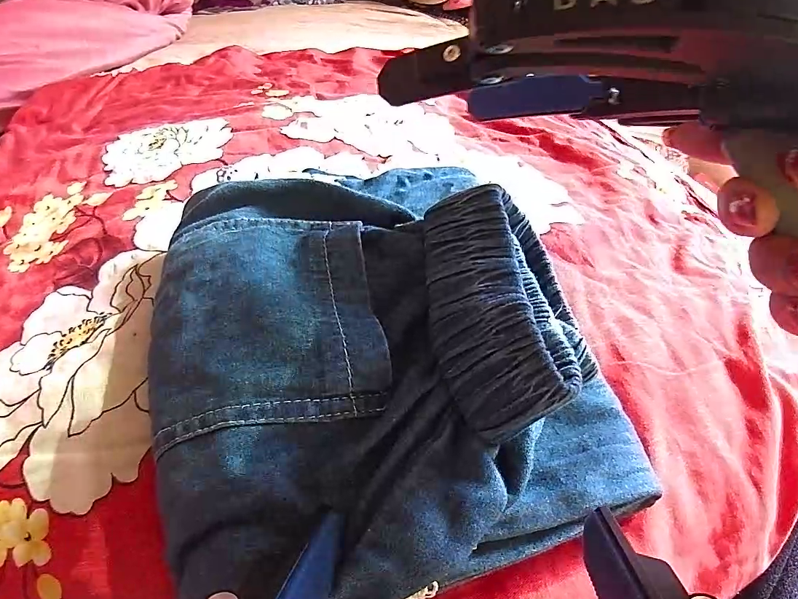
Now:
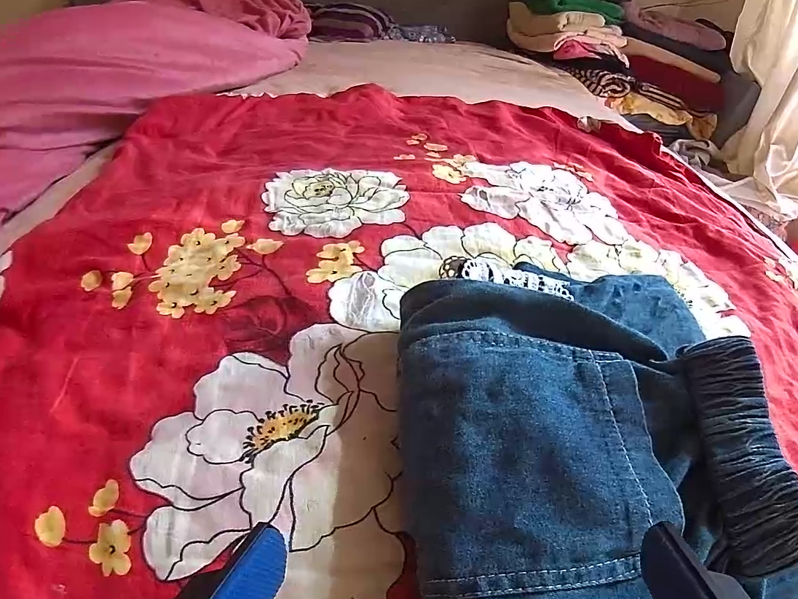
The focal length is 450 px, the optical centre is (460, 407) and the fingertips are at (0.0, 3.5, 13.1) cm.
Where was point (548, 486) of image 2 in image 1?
[243, 332]
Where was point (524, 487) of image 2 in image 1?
[222, 336]
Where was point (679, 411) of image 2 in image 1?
[412, 266]
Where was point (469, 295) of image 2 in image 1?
[223, 193]
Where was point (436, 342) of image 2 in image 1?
[187, 237]
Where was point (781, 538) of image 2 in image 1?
[503, 378]
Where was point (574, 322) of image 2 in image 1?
[321, 200]
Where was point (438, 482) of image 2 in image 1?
[161, 349]
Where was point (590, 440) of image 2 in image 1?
[295, 292]
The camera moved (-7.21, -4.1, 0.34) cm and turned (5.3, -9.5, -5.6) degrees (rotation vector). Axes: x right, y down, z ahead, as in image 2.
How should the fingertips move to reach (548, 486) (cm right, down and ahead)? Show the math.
Same point in image 1: (243, 332)
Lens distortion: too large to triangulate
Depth ≈ 13.7 cm
Right of the camera ≈ 2.8 cm
Down from the camera ≈ 2.5 cm
Offset = (right, down, depth) − fingertips = (2.8, 2.5, 13.7) − (0.0, 3.5, 13.1) = (2.8, -1.0, 0.6) cm
Would the fingertips close on that exact spot? maybe
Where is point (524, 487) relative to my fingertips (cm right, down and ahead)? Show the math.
Same point in image 1: (222, 336)
Lens distortion: too large to triangulate
Depth ≈ 13.8 cm
Right of the camera = (x − centre x) × depth / focal length = (524 − 460) × 13.8 / 450 = 2.0 cm
Down from the camera = (y − centre y) × depth / focal length = (487 − 407) × 13.8 / 450 = 2.5 cm
Offset = (right, down, depth) − fingertips = (2.0, 2.5, 13.8) − (0.0, 3.5, 13.1) = (2.0, -1.0, 0.7) cm
Would the fingertips close on that exact spot? maybe
